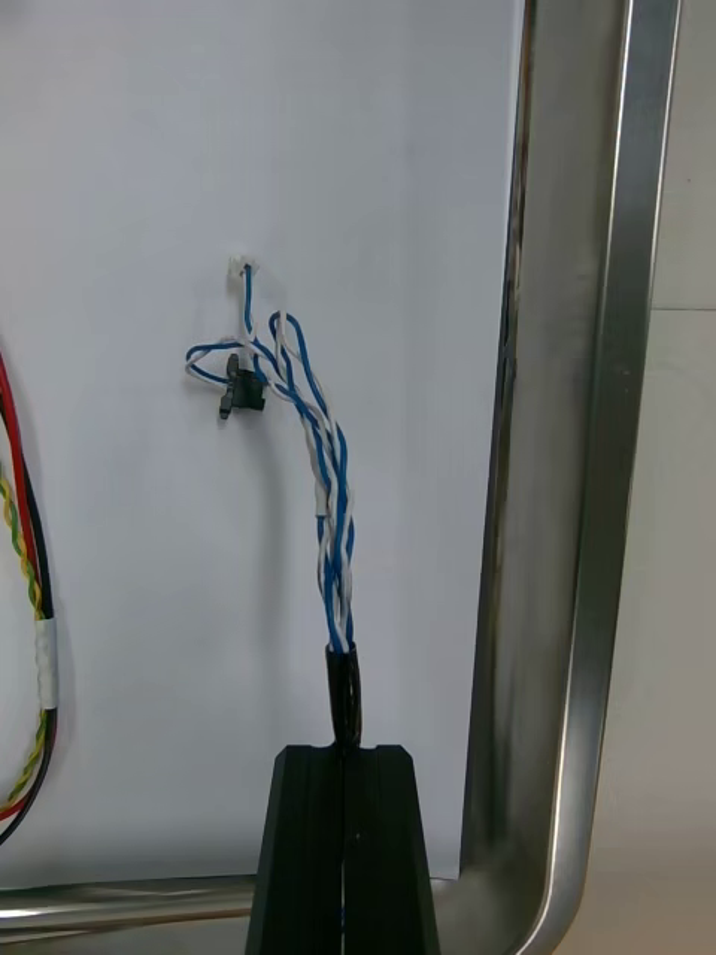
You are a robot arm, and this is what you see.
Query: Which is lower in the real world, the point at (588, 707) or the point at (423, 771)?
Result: The point at (423, 771)
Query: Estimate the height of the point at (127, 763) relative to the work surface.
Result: 0 mm
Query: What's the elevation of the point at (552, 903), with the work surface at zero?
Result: 32 mm
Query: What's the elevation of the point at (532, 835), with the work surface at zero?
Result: 25 mm
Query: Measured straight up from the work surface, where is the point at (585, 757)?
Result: 32 mm
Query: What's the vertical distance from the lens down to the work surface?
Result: 148 mm
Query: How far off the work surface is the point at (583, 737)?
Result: 32 mm
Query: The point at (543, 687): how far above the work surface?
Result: 24 mm
